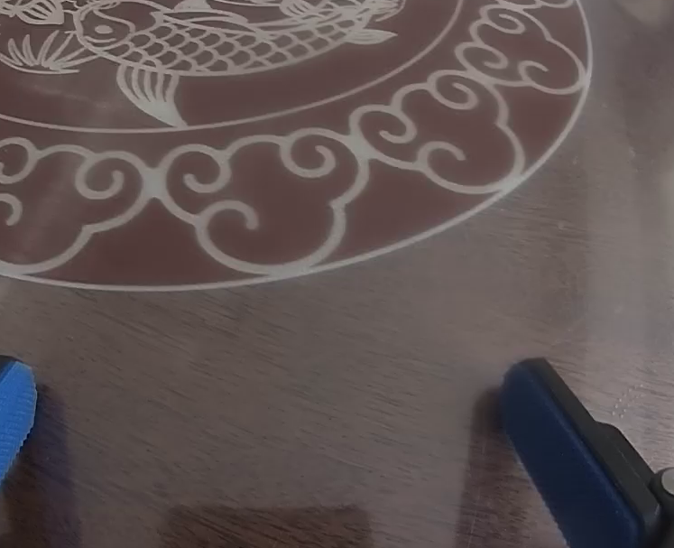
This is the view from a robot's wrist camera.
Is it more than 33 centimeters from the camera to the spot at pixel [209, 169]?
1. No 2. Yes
1

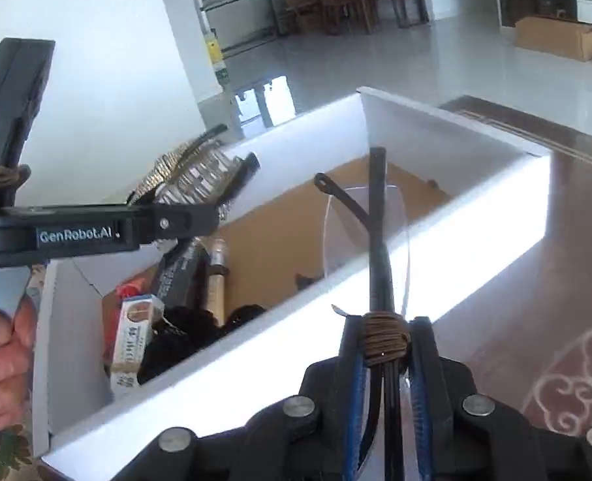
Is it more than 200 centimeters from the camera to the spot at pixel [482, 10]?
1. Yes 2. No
1

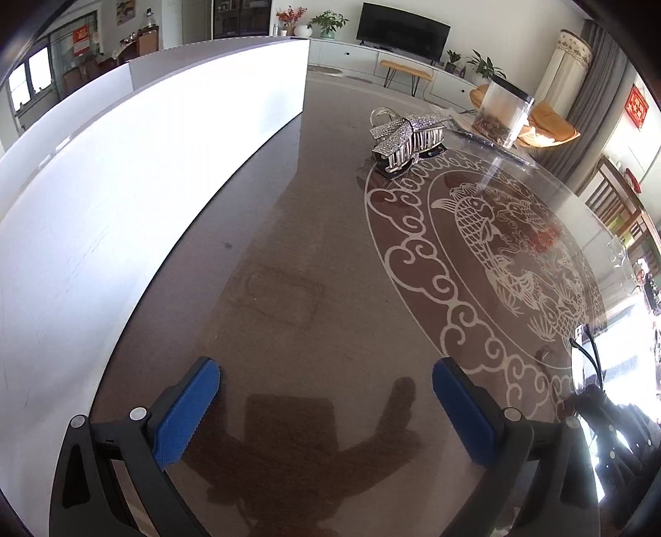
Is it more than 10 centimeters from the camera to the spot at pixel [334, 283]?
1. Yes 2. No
1

